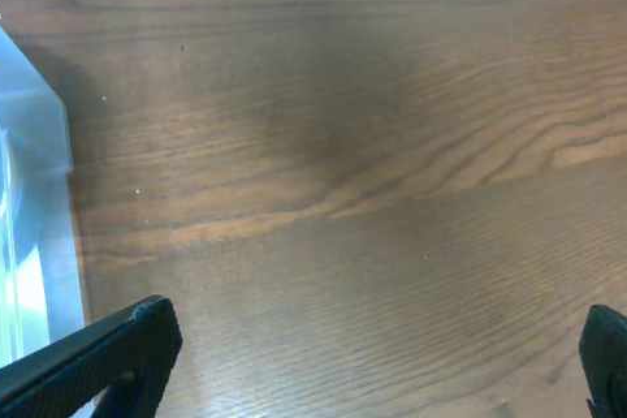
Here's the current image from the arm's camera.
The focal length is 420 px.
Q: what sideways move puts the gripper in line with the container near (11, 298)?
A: Should be 17.1 centimeters left.
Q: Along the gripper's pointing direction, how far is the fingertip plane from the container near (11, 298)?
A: 8.3 centimeters from the fingertips.
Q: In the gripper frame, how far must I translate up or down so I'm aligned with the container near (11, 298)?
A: It's 6.1 centimeters down.
